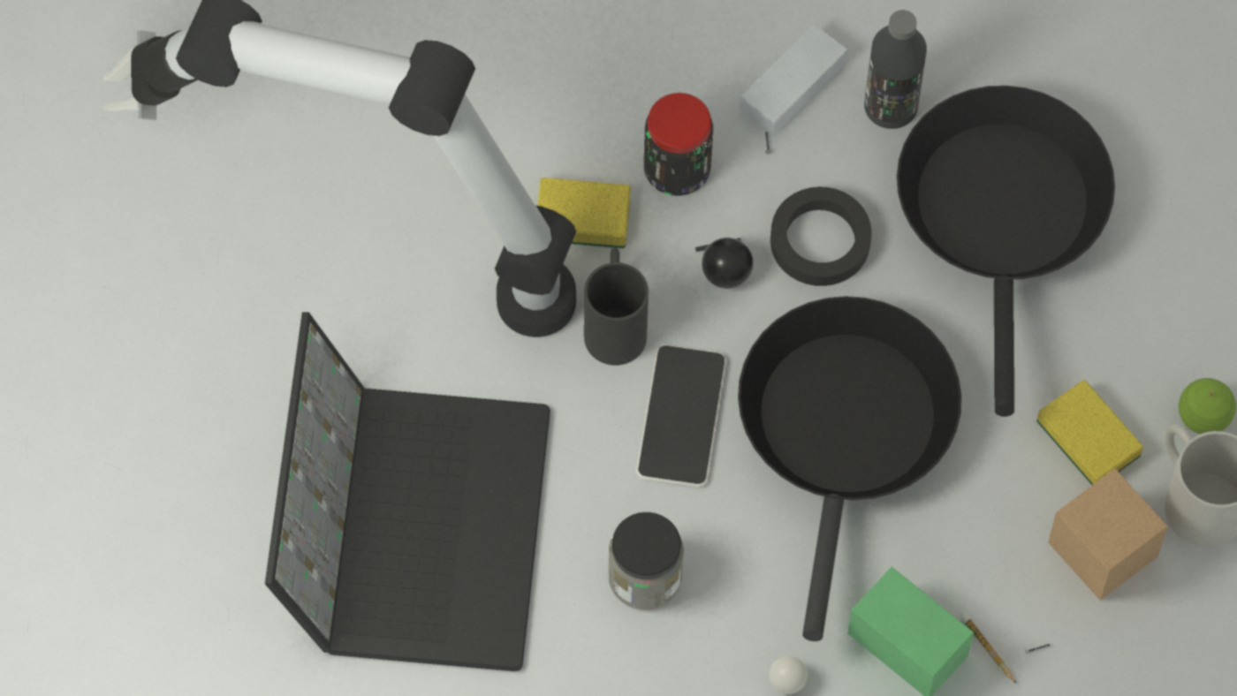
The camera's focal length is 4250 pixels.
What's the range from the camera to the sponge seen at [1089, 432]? 455 centimetres.
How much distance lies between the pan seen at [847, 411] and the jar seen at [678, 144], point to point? 34 centimetres.
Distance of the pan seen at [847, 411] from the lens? 458 centimetres.
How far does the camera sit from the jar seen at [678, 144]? 459 centimetres.
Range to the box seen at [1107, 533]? 443 centimetres.
